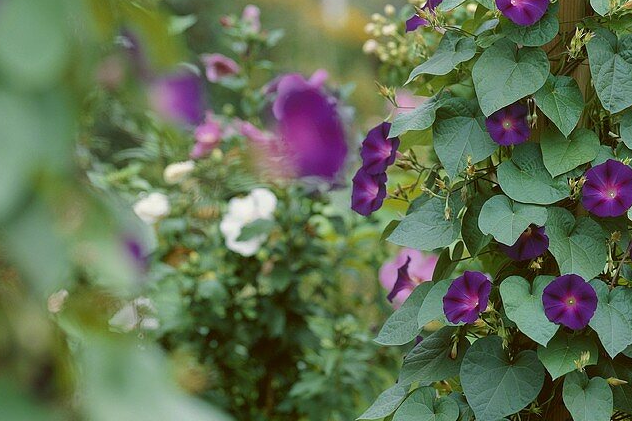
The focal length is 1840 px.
**What's the camera's distance to the green leaf at (499, 379)?**
1.88 m.

**Please compare point (608, 9) and point (226, 362) and say which is nearer to the camera.**
Point (608, 9).

**Find the distance between point (628, 48) and the camera.**
1.93 m.

**Could you estimate how far point (283, 240) is from the camera?**
2.53 m.

